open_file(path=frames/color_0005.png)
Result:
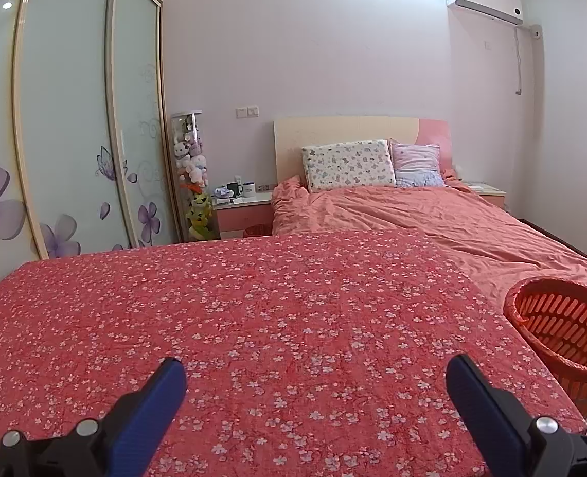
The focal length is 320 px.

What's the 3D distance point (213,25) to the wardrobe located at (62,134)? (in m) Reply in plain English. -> ~1.59m
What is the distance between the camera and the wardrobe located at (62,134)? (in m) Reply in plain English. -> The wardrobe located at (62,134) sits about 1.05m away.
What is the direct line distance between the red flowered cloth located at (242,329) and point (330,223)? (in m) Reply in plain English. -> About 1.19m, straight-line.
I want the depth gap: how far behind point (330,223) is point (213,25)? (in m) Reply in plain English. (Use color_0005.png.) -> Depth difference is 0.49m.
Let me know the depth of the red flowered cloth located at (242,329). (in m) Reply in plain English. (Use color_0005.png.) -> Approximately 0.39m.
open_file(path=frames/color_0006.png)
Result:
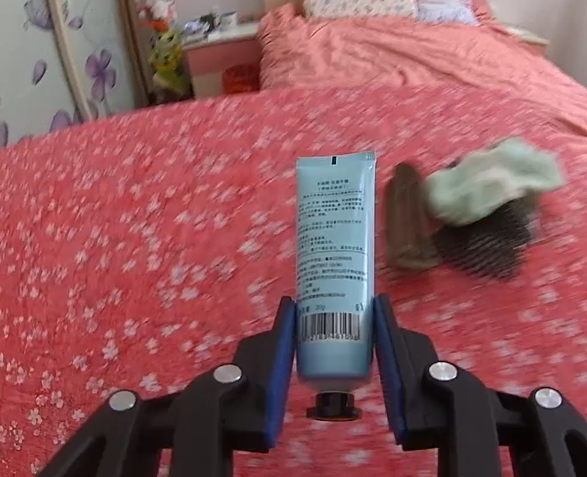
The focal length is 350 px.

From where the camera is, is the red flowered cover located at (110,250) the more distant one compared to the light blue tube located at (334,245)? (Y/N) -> Y.
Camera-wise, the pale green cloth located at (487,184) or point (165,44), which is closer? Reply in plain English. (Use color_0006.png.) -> The pale green cloth located at (487,184) is nearer.
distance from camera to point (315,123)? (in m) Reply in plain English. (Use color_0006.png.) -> 0.36m or so.
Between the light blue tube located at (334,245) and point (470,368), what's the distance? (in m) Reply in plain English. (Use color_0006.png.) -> It comes to 0.12m.
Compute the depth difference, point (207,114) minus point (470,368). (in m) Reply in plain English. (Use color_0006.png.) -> Point (207,114) is farther by 0.23m.
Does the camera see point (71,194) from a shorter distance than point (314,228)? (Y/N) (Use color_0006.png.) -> N.
